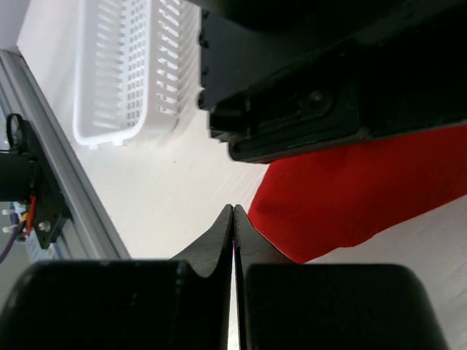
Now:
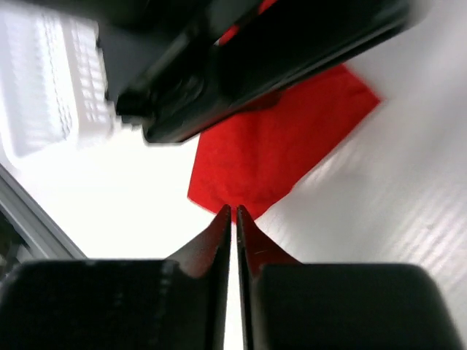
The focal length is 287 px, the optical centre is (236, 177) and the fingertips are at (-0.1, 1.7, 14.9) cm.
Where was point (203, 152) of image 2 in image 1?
[274, 173]
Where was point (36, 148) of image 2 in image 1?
[100, 130]
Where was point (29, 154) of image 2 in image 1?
[93, 135]
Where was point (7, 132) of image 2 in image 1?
[77, 107]
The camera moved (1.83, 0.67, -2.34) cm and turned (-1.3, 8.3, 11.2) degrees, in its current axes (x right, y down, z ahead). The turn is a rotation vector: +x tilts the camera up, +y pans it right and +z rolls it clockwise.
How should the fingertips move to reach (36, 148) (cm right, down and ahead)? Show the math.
In image 1: (100, 130)
Lens distortion: small
Corrected for the turn = (100, 130) rotated by (1.3, -8.3, -11.2) degrees = (37, 153)
Shift in y = 153 - 148 = 5 px, too small to triangulate
Depth: about 27.8 cm
Right of the camera: about -19.8 cm
Down from the camera: about -2.9 cm
From the fingertips = (right, down, depth) - fingertips = (-19.8, -2.9, 27.8) - (-0.1, 1.7, 14.9) = (-19.7, -4.6, 12.9) cm
Is that point where the fingertips would close? no
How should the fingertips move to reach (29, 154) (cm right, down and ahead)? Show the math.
In image 1: (93, 135)
Lens distortion: small
Corrected for the turn = (93, 135) rotated by (1.3, -8.3, -11.2) degrees = (30, 160)
Shift in y = 160 - 154 = 6 px, too small to triangulate
Depth: about 26.9 cm
Right of the camera: about -19.8 cm
Down from the camera: about -2.2 cm
From the fingertips = (right, down, depth) - fingertips = (-19.8, -2.2, 26.9) - (-0.1, 1.7, 14.9) = (-19.7, -3.9, 12.0) cm
Is that point where the fingertips would close? no
